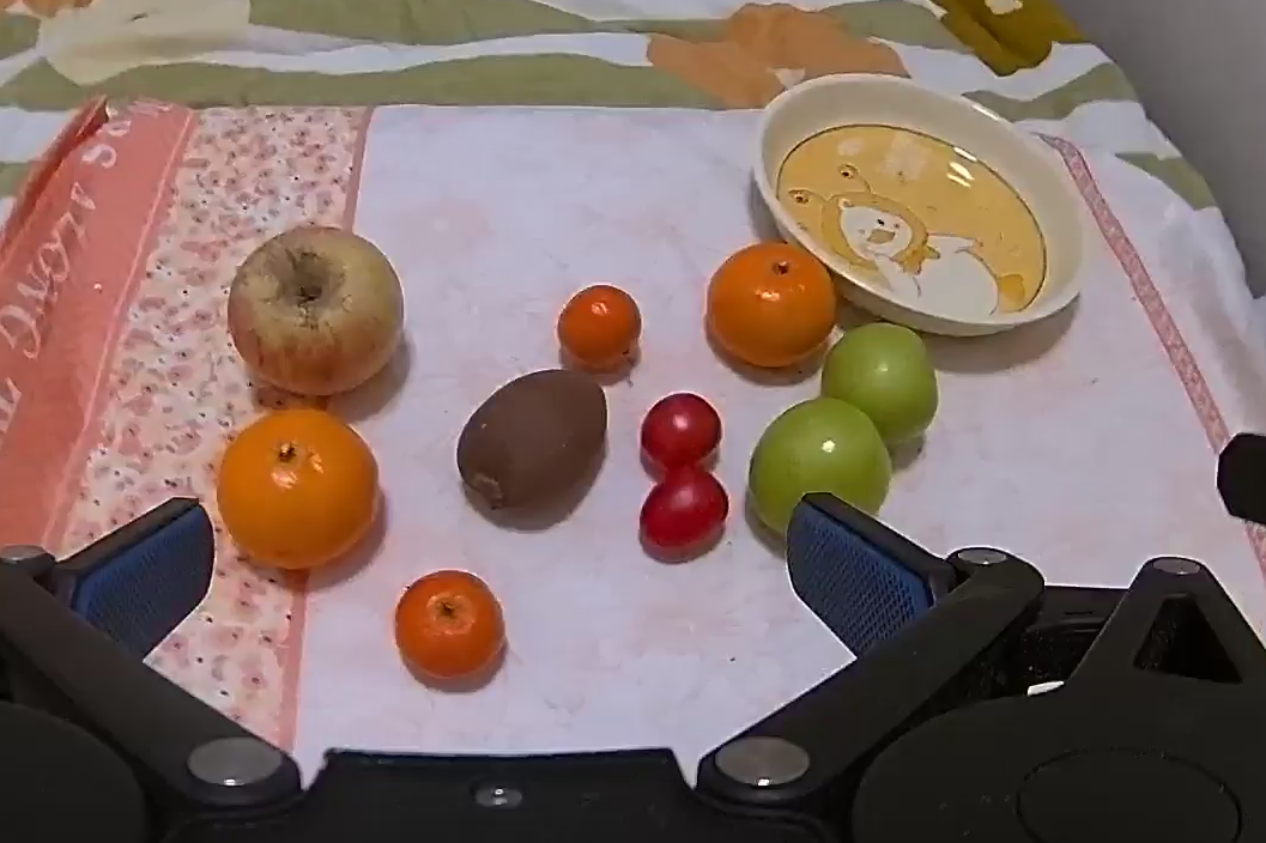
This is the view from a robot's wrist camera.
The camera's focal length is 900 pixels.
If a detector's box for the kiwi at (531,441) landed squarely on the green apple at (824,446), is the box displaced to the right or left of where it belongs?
right

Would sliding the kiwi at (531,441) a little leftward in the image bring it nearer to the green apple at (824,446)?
no

